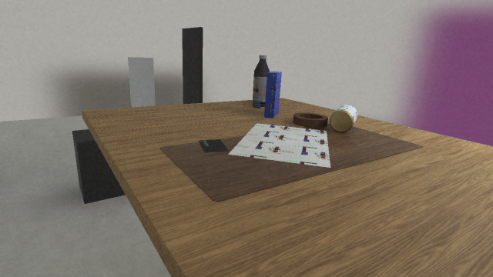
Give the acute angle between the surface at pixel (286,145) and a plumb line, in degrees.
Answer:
90°
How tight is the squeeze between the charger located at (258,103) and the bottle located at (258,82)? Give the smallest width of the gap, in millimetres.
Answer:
12 millimeters
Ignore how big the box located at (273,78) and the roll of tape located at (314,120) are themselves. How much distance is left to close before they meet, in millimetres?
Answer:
70 millimeters
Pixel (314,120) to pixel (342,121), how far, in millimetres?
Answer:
83 millimeters
